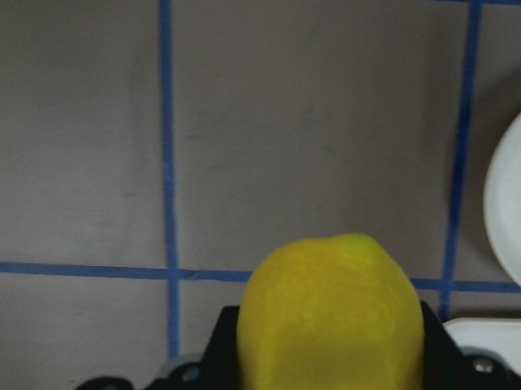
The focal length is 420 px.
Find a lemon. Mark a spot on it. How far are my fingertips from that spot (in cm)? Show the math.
Where the fingertips would meet: at (322, 324), depth ≈ 16.0 cm
Lemon: at (331, 318), depth ≈ 12.5 cm
Ahead = object depth - fingertip depth = 12.5 - 16.0 = -3.5 cm
Right of the fingertips ≈ 0.0 cm
Down from the fingertips ≈ -1.5 cm
Total distance = √(ahead² + right² + down²) = √((-3.5)² + 0.0² + (-1.5)²) = 3.8 cm
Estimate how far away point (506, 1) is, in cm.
32.2
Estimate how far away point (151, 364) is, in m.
0.38
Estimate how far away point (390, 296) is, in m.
0.13
